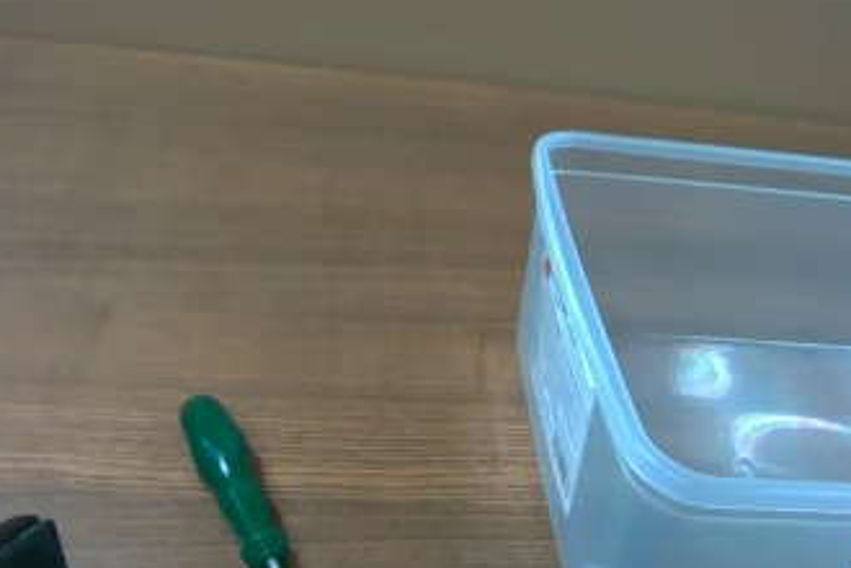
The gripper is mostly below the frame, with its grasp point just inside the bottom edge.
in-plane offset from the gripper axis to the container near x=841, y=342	18 cm to the right, 14 cm down
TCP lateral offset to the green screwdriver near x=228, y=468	8 cm to the left
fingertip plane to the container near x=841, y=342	27 cm
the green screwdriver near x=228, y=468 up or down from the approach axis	down
